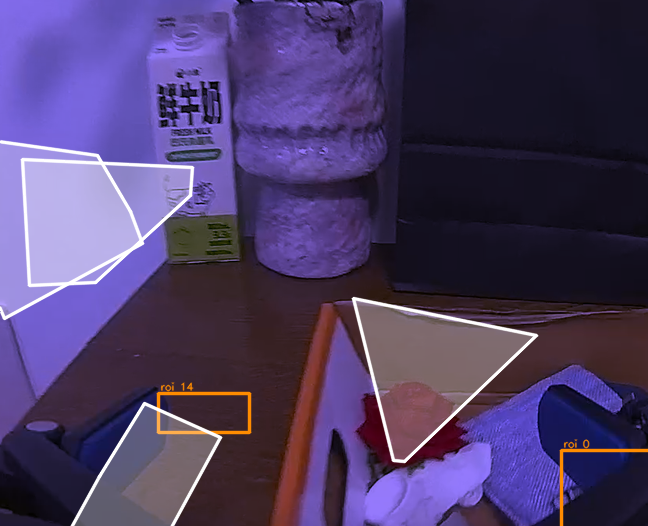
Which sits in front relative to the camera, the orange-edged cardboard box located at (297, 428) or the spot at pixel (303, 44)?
orange-edged cardboard box located at (297, 428)

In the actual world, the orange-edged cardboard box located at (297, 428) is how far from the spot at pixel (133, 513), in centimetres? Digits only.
17.2

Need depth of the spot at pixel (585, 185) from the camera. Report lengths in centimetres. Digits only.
43.5

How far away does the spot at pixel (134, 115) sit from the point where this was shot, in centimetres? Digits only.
61.5

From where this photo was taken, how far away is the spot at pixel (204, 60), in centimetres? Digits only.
47.7

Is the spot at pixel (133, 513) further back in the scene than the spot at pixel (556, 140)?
No

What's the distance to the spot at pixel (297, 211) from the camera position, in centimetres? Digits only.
49.8

